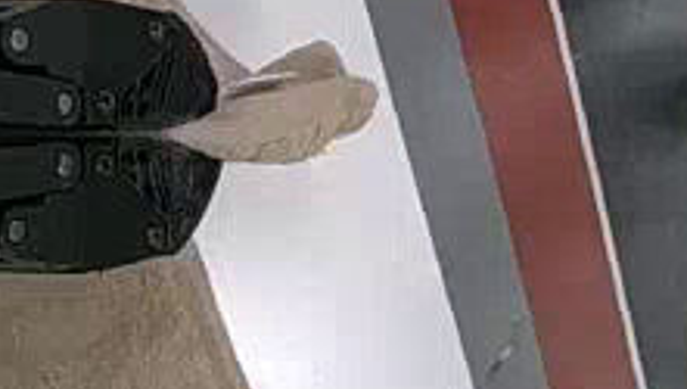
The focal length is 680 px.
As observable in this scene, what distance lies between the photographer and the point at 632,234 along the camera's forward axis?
3400 mm

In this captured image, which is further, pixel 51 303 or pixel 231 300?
pixel 231 300

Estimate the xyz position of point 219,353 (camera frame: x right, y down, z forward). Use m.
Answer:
(-0.052, 0.068, 0.310)

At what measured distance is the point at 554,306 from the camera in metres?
2.669

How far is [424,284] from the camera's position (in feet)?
1.431

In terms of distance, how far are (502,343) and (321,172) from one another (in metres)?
2.008

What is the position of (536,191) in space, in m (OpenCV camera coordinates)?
(0.772, -0.010, 2.625)

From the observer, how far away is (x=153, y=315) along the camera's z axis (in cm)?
29.2

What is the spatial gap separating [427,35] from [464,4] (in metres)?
0.366

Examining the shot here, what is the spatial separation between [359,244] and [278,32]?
0.416 ft

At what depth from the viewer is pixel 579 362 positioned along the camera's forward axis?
9.120 feet

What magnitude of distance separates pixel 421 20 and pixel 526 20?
870mm

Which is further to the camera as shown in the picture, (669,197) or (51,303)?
(669,197)

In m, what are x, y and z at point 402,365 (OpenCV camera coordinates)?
(0.037, 0.103, 0.416)

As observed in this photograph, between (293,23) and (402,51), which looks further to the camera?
(402,51)

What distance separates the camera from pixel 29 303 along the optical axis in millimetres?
258

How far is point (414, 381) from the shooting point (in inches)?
16.78

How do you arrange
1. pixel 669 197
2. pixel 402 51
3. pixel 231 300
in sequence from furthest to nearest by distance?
pixel 669 197 > pixel 402 51 > pixel 231 300

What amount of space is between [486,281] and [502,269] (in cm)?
12.0

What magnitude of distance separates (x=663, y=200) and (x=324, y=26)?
4.031m

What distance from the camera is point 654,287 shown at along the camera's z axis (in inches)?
141.50

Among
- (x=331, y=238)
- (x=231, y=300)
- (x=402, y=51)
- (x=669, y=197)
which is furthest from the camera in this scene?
(x=669, y=197)

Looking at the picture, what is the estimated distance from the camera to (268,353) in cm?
34.2
